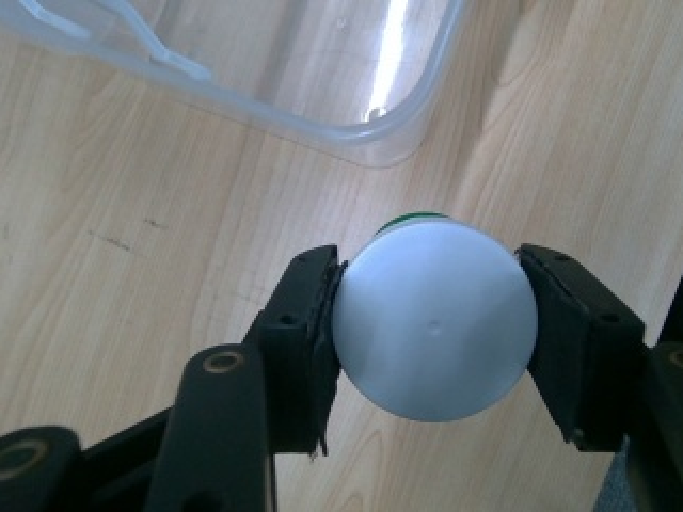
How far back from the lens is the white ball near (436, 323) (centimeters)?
8.5 cm

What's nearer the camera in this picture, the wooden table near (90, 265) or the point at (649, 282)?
The point at (649, 282)

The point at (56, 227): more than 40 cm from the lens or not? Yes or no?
No

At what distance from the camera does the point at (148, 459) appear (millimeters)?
69 mm

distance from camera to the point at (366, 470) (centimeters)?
26.9 cm

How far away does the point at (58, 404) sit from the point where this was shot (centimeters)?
30.6 cm

